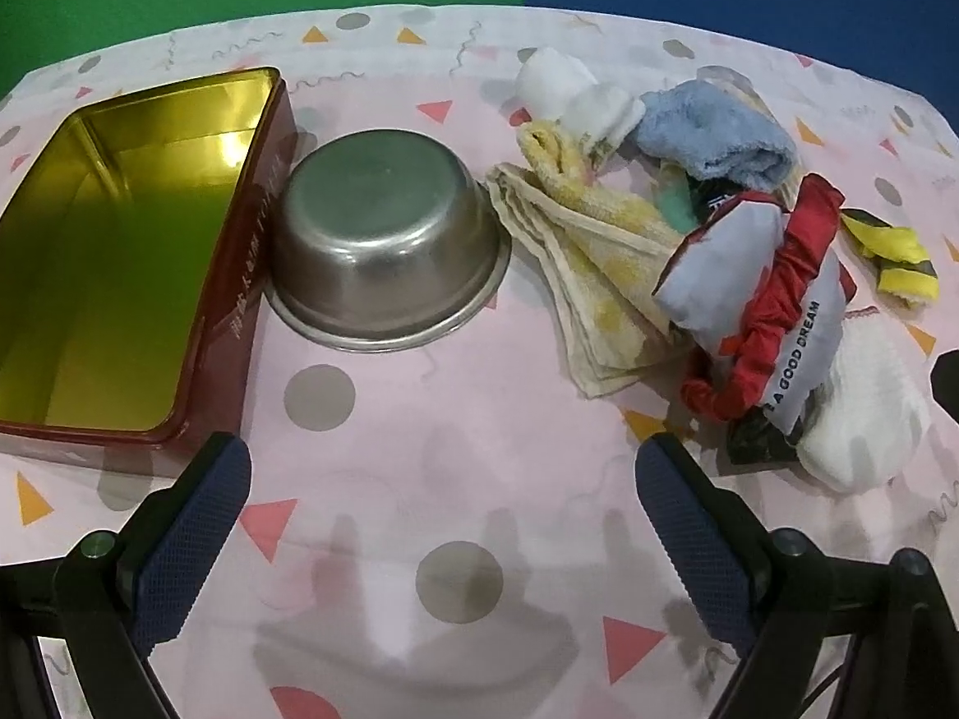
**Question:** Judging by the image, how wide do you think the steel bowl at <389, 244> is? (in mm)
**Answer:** 114mm.

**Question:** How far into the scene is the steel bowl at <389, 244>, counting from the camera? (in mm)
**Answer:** 211mm.

